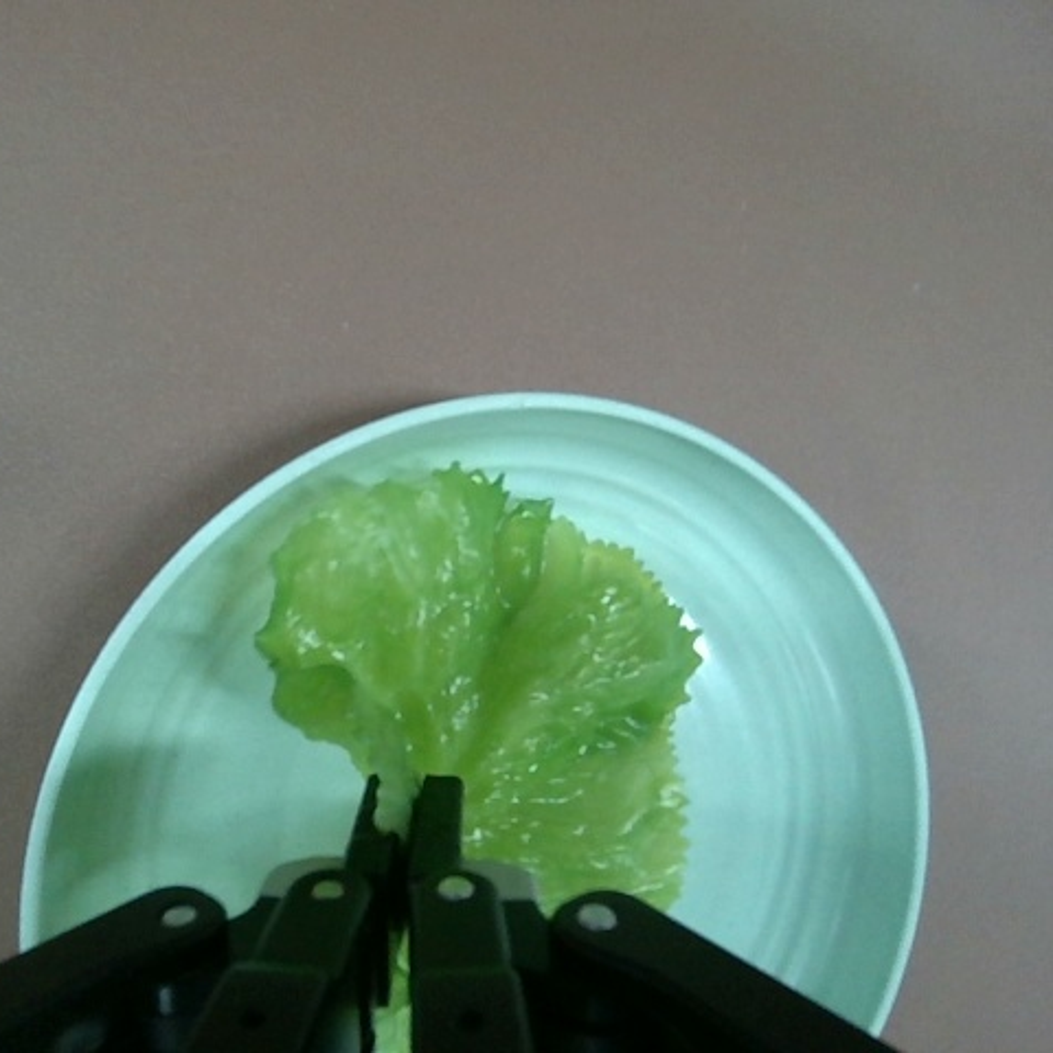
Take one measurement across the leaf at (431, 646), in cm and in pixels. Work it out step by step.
Physical size ≈ 8.6 cm
Edges: (271, 569), (676, 764)
Size in pixels = √((676 − 271)² + (764 − 569)²) = 449 px
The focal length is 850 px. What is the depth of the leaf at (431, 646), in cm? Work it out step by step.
Distance = focal length × physical size / size in pixels = 850 × 8.6 / 449 = 16.3 cm
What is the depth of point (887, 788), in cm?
20.5
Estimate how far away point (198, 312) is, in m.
0.177
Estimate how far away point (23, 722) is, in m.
0.170
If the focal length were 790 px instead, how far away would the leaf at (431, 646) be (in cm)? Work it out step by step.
Distance = focal length × physical size / size in pixels = 790 × 8.6 / 449 = 15.1 cm
